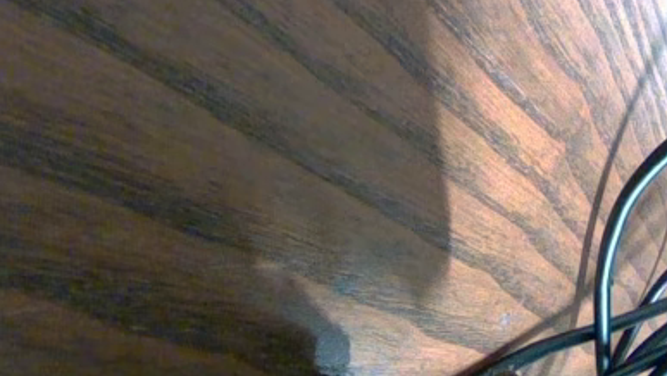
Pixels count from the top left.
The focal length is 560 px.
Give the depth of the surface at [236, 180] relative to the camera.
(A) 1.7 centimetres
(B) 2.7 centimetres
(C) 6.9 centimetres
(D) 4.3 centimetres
C
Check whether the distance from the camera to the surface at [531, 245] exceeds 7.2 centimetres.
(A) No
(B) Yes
B
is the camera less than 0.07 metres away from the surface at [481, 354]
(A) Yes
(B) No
B
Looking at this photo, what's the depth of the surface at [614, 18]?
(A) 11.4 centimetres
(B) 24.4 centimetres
A
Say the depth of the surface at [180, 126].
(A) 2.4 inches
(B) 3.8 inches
A
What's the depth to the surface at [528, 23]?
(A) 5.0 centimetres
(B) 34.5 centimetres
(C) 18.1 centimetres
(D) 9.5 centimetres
D
